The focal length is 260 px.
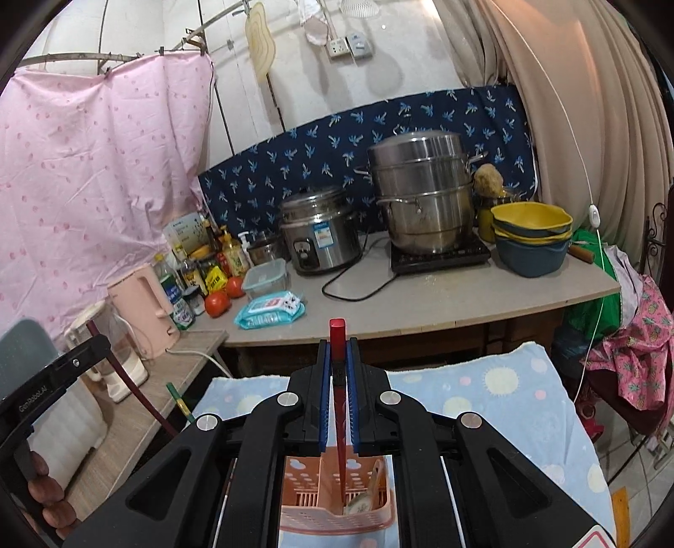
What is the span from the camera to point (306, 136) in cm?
89.8

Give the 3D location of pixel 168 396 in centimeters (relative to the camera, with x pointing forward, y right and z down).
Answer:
(43.7, -36.7, 24.2)

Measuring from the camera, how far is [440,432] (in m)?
0.063

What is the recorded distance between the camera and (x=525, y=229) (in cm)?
46.4

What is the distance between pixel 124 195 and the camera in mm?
680

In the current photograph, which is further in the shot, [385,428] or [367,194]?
[367,194]

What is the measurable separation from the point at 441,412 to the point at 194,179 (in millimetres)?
1294

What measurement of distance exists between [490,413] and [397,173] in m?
0.558

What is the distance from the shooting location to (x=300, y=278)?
0.880 metres

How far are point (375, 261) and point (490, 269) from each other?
1.222 ft

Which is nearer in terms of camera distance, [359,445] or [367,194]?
[359,445]

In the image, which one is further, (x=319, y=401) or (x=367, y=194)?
(x=367, y=194)

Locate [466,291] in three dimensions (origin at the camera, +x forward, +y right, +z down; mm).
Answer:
(563, 301, 20)

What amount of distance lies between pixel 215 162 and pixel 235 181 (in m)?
0.226

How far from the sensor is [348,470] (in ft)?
0.731

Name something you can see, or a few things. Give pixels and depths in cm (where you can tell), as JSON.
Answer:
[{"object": "pink basket", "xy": [312, 506]}, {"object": "red chopstick", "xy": [338, 405]}, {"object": "light blue spotted cloth", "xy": [506, 405], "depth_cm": 30.7}, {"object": "spoon", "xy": [367, 498]}]

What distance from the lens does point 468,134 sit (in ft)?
2.567

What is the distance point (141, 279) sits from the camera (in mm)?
552
